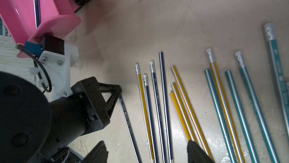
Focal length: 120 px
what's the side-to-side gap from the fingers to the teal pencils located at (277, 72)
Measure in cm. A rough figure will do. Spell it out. Fourteen centimetres right
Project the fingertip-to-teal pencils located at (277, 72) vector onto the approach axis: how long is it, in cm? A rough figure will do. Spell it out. Six centimetres
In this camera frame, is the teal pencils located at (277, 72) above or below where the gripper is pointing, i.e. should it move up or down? Up
